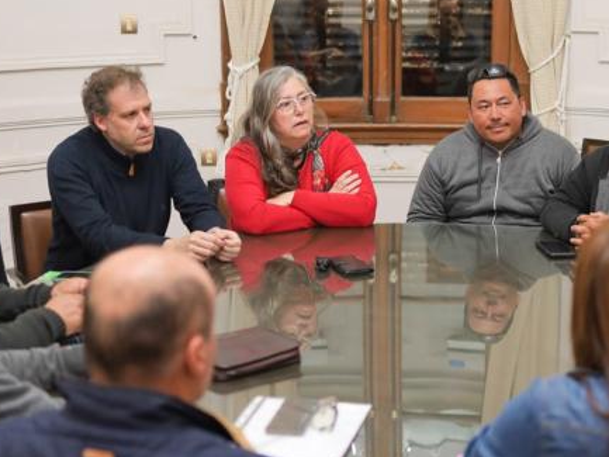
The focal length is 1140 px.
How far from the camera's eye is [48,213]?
3.84m

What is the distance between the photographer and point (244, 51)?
225 inches

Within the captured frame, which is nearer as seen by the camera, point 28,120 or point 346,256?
point 346,256

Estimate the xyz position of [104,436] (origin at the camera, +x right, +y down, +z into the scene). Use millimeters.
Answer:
(-247, 259, 1427)

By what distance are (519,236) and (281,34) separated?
270 cm

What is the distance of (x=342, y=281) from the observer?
3.08 m

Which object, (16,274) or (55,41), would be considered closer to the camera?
(16,274)

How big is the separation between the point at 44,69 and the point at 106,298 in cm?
426

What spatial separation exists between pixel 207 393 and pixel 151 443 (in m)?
0.80

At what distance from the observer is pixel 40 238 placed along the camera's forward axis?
12.5 ft

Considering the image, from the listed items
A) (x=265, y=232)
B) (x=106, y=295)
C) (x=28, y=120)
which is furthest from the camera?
(x=28, y=120)

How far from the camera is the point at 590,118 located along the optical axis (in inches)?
222

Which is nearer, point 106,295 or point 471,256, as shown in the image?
point 106,295

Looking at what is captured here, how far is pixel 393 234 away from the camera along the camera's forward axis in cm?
367

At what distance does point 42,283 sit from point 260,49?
2.97m

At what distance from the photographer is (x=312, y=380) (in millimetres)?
2312

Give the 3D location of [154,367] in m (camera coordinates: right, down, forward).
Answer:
(-0.20, 0.18, 1.50)

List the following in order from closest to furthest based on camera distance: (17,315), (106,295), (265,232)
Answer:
(106,295) → (17,315) → (265,232)

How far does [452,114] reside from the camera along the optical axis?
5.88 meters

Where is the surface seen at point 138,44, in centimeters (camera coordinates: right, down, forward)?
(-82, -91, 573)

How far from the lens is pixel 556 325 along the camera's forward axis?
2.63 meters

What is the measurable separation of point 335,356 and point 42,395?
748 millimetres

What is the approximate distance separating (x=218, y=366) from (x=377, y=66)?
3.81 meters
